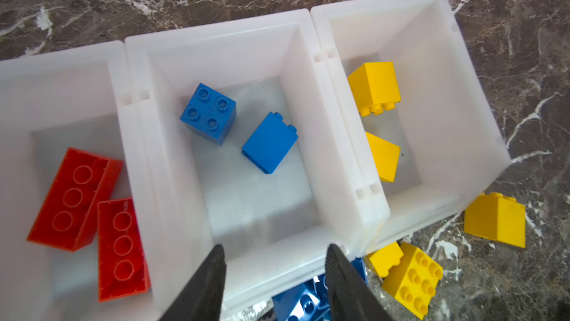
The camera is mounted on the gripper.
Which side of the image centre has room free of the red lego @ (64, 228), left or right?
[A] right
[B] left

A

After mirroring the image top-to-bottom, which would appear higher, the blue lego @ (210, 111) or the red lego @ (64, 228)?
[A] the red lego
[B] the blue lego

A

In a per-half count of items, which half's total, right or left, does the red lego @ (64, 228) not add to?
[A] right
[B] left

A

